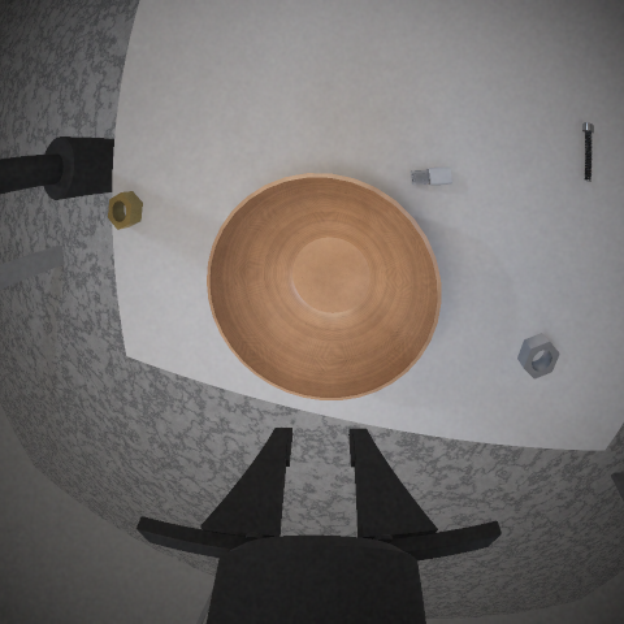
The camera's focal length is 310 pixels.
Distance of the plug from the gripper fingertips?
approx. 0.214 meters
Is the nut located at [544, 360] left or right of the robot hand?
right
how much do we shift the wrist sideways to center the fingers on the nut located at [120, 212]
0.238 meters left
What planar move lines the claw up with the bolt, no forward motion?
0.247 meters right and 0.152 meters up
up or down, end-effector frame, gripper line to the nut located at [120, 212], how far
0.062 meters up
